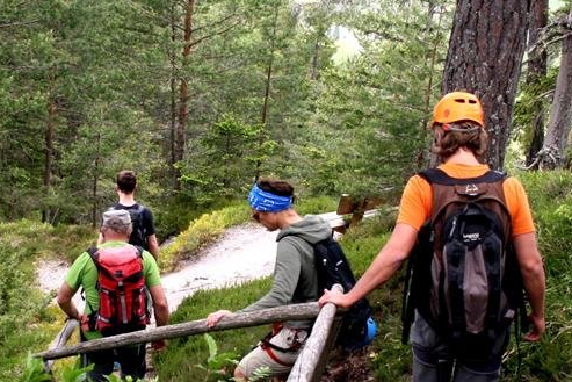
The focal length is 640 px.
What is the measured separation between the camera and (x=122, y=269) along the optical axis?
16.6 feet

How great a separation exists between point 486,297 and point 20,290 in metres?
8.59

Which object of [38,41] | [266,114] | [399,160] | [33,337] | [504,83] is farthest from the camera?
[266,114]

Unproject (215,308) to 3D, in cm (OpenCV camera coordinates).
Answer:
(-101, 167, 899)

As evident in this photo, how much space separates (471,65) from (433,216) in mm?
2520

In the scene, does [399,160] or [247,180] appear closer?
[399,160]

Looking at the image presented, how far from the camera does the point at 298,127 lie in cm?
2999

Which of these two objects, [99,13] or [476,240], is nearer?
[476,240]

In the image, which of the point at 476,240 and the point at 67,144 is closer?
the point at 476,240

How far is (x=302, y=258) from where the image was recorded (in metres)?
4.49

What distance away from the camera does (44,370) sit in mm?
3794

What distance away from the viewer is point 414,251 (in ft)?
12.0

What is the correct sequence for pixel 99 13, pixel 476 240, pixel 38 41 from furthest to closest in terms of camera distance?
pixel 99 13, pixel 38 41, pixel 476 240

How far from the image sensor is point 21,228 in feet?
68.2

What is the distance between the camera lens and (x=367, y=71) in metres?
19.4

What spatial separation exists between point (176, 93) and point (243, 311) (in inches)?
812

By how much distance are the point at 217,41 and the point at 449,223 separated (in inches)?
773

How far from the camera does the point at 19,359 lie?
7579 millimetres

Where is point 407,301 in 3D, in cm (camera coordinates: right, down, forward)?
(70, 65, 380)

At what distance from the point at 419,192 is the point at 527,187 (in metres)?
4.92

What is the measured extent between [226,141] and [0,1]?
8.20 meters

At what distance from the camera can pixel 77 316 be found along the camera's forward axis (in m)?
5.32

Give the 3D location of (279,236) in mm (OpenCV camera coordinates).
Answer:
(-57, 326, 4561)
